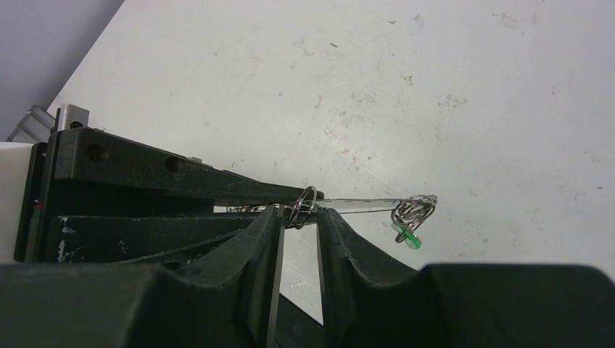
Work out how far the point at (213, 273) is from the camera's viewpoint. In centimetres, please.
Approximately 7.0 cm

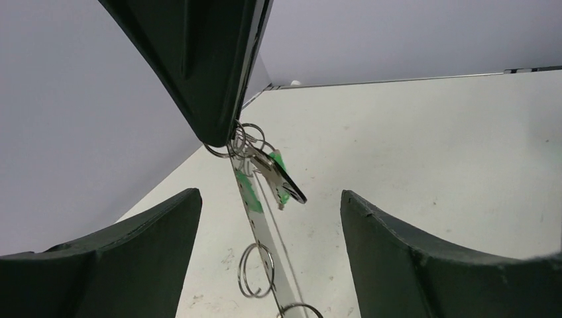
Work out how far the point at (124, 163) is from the camera's viewpoint. In centimetres, please.
Approximately 67.0 cm

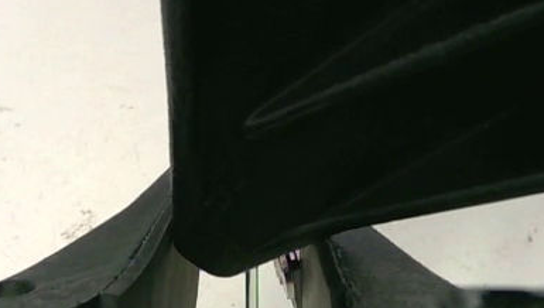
Work out how far the point at (270, 41) is from the camera's viewpoint. In centimetres, please.
Approximately 7.8 cm

